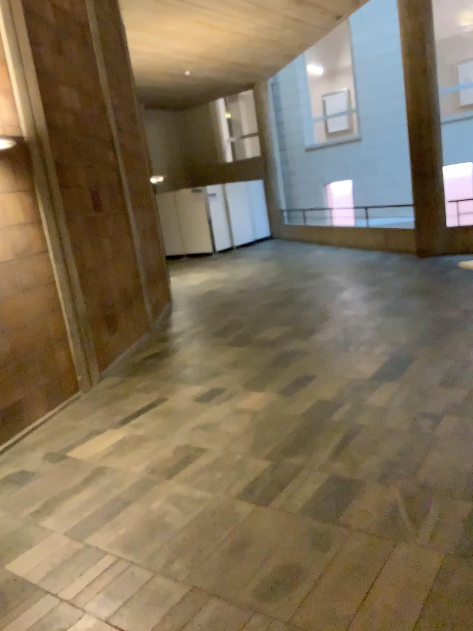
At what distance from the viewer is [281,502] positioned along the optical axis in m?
2.68

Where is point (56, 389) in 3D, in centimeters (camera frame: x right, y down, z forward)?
(-151, 63, 443)

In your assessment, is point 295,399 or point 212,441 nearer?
point 212,441

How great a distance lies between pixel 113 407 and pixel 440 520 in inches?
109

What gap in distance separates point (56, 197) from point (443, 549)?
3.94 meters

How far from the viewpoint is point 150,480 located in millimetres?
3086

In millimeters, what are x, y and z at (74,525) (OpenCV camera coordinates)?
(-848, 1095, 2752)

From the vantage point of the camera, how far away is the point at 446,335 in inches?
192

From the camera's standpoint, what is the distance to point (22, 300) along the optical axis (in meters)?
4.13

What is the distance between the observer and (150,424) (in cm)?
391

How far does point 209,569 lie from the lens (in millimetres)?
2277

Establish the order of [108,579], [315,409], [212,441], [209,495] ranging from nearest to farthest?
[108,579]
[209,495]
[212,441]
[315,409]

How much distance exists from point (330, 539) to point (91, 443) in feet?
6.47

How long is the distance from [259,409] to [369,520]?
1541mm

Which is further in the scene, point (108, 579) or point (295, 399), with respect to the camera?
point (295, 399)

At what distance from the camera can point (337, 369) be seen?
4.46 metres

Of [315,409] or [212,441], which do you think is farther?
[315,409]

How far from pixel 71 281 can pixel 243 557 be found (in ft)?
10.2

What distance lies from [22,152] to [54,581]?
323 cm

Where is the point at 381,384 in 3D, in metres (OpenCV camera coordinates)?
(1.09, 0.53, 4.01)

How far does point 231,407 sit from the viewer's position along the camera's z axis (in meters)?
4.02

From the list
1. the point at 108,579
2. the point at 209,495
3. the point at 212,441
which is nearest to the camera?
the point at 108,579

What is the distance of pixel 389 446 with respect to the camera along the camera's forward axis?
308 cm
